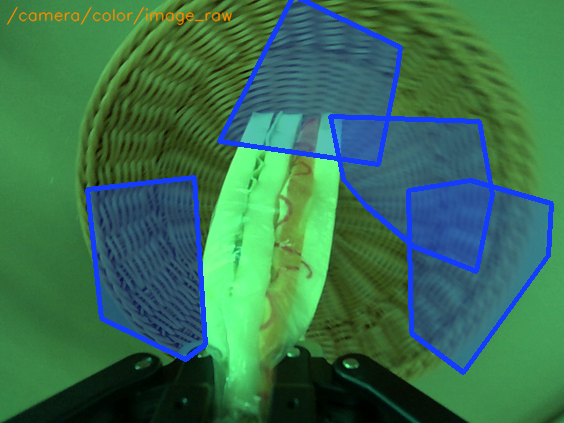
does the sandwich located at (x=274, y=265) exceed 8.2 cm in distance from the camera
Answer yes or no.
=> Yes.
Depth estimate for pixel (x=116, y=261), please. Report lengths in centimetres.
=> Roughly 25.0 cm from the viewpoint.
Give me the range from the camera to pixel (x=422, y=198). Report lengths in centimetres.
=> The camera is 25.1 cm from pixel (x=422, y=198).
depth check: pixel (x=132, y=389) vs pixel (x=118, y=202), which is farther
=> Pixel (x=118, y=202), it's more distant.
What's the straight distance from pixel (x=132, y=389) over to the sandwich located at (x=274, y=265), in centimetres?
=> It's about 6.1 cm.
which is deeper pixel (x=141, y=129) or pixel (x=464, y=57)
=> Farther: pixel (x=141, y=129)
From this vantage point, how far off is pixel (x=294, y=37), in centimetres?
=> The camera is 22.3 cm from pixel (x=294, y=37).
